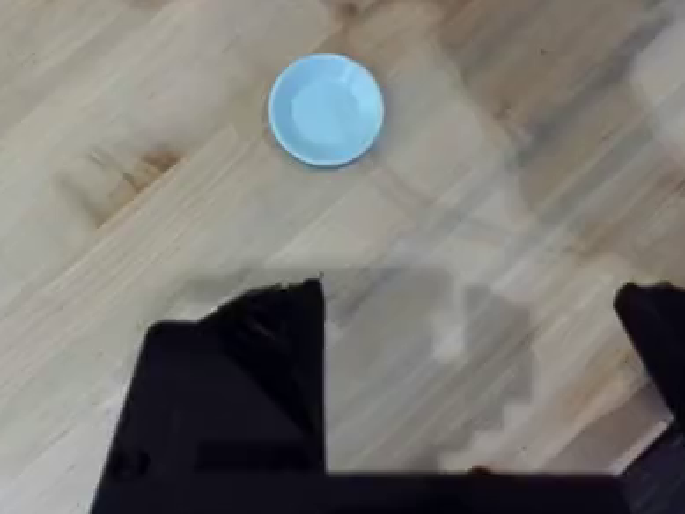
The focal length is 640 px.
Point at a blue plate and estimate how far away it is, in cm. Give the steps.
Location: (324, 99)
Edge pixels: (268, 110), (383, 110)
Size in pixels = 383 - 268 = 115 px
Real size ≈ 7.8 cm
Depth = focal length × real size / size in pixels = 640 × 7.8 / 115 = 43.4 cm
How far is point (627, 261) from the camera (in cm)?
45.3
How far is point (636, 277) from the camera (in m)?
0.45
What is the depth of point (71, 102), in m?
0.44
